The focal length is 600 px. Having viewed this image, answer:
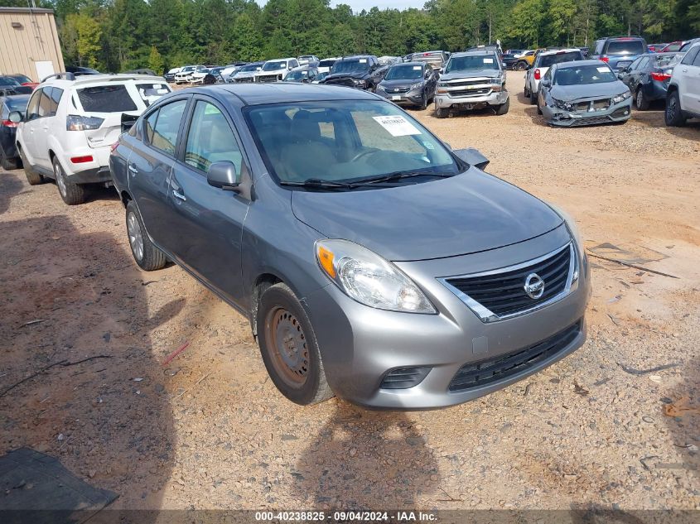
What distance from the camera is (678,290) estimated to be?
4.96 m

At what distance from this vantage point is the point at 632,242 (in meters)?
6.19

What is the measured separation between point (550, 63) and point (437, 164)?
20.0m

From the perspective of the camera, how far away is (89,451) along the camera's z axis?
3.21 m

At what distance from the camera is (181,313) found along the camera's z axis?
4965mm

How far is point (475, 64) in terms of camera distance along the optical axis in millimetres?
18312

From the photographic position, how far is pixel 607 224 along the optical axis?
679 centimetres

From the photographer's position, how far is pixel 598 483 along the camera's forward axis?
2848 mm

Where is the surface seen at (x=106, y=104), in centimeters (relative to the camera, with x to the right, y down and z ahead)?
(-353, -228, 865)

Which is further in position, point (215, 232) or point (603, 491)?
point (215, 232)

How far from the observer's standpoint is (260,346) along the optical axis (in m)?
3.66

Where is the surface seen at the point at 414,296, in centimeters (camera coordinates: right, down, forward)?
(31, 17, 289)

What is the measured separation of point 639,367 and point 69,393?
12.0 ft

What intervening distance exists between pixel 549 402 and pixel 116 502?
2407 millimetres

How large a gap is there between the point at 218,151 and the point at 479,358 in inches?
91.1

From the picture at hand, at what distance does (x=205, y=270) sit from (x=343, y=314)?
5.58 feet

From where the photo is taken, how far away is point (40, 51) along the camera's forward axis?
127 feet

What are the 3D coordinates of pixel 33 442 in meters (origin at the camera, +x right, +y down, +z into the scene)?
(-1.76, 1.01, 3.32)

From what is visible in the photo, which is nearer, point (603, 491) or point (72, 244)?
point (603, 491)

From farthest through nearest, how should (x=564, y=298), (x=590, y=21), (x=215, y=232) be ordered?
(x=590, y=21), (x=215, y=232), (x=564, y=298)

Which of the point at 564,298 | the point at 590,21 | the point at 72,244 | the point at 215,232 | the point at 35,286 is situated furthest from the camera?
the point at 590,21

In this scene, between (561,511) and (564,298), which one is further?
(564,298)

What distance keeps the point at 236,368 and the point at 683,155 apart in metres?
9.87
